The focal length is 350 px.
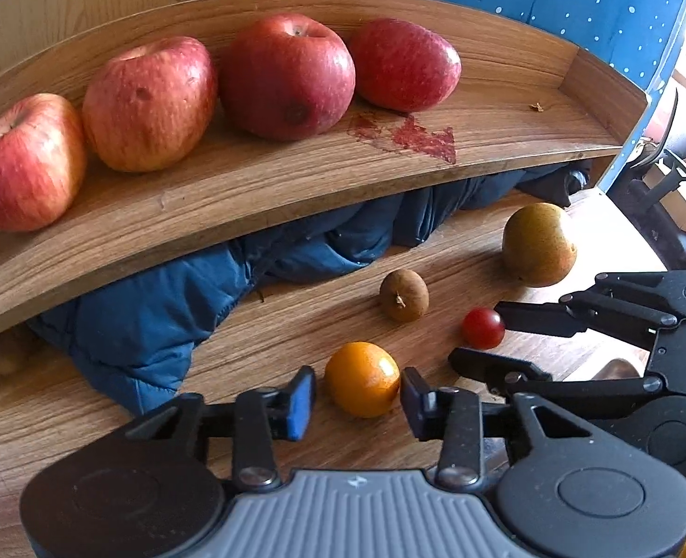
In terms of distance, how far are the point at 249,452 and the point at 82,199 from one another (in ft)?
0.46

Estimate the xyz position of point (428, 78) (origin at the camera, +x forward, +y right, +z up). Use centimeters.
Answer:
(16.3, 4.5, 11.0)

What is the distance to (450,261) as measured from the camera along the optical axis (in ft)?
0.73

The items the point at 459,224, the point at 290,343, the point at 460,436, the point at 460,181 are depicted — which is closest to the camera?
the point at 460,436

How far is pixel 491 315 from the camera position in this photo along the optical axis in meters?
0.18

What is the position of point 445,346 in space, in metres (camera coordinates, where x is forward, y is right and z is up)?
(0.186, 0.058, -0.038)

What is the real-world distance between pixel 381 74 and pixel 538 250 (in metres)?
0.14

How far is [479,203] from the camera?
0.24 m

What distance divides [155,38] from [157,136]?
0.240 feet

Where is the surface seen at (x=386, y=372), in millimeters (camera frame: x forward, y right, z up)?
(144, 19, -40)

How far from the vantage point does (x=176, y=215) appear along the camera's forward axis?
0.425ft

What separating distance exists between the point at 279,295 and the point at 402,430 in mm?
98

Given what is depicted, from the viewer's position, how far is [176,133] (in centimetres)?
12.2

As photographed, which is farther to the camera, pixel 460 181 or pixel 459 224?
pixel 459 224

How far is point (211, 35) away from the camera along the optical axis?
0.468ft

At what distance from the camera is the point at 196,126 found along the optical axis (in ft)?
0.42

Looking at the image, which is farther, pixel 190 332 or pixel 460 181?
pixel 460 181

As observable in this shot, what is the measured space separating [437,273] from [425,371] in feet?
0.22

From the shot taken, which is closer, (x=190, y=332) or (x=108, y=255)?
(x=108, y=255)

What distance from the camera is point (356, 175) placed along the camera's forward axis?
156 mm

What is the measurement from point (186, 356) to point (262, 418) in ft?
0.31

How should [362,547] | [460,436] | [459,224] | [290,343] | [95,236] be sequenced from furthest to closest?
[459,224], [290,343], [95,236], [460,436], [362,547]

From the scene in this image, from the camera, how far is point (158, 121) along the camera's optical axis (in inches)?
4.42
